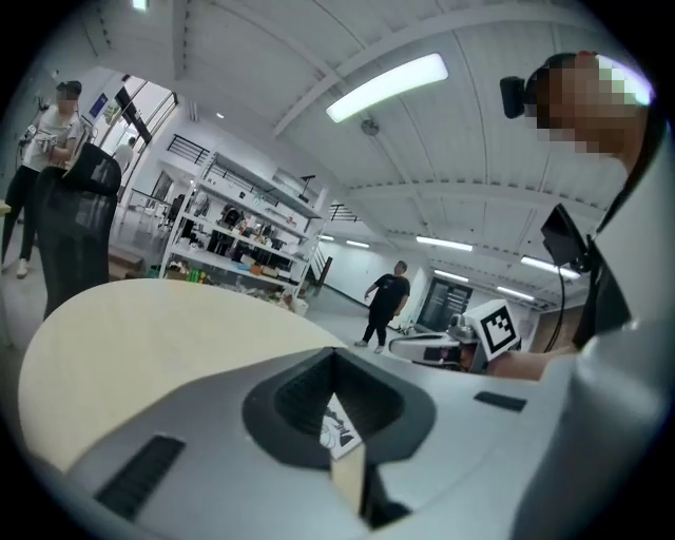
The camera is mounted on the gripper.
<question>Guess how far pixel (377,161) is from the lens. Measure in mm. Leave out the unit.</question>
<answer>2180</answer>
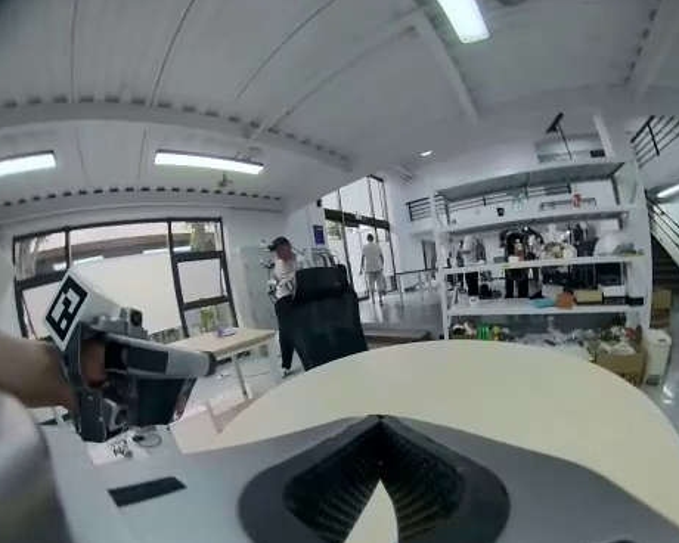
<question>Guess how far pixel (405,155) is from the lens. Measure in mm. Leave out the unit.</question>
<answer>2885</answer>
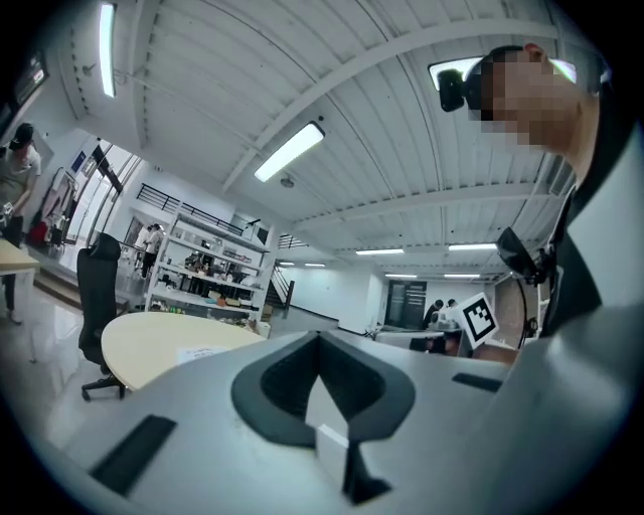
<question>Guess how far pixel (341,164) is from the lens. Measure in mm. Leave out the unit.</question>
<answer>1872</answer>
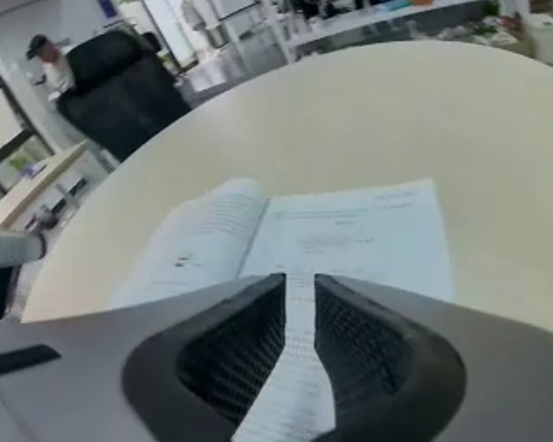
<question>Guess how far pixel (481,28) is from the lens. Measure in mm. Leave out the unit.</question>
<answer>1227</answer>
